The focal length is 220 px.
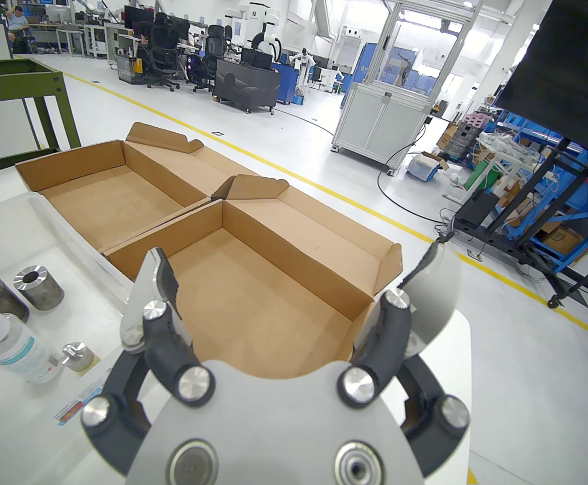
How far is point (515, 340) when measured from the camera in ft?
4.144

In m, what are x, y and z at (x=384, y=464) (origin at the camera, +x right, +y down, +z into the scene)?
(0.022, 0.050, 0.044)

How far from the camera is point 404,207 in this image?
7.208 ft

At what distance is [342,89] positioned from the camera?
6.777m

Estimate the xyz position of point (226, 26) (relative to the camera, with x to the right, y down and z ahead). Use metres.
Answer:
(-0.926, -3.348, 3.320)

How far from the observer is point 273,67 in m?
4.003

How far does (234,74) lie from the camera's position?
334.8cm

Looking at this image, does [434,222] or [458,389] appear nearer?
[458,389]

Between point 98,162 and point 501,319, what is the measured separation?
2.230 meters

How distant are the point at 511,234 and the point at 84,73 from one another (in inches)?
258.54

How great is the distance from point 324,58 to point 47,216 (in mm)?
7782

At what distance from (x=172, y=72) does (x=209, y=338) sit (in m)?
4.955

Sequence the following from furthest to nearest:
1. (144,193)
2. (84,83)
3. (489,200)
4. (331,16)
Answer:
1. (331,16)
2. (84,83)
3. (489,200)
4. (144,193)

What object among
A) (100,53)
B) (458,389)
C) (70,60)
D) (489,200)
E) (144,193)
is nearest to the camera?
(458,389)

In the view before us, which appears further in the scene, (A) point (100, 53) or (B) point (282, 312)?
(A) point (100, 53)

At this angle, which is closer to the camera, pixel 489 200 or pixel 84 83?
pixel 489 200

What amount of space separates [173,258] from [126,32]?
213.96 inches

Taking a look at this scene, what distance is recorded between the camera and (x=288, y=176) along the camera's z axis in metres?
2.101

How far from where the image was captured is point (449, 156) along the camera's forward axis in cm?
394.6

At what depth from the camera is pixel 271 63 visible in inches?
140.30

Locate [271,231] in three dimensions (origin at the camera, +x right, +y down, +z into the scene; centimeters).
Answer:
(-2.5, -0.7, 39.6)

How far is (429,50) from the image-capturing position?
264.2 centimetres

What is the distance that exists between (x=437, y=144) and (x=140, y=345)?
5793 millimetres
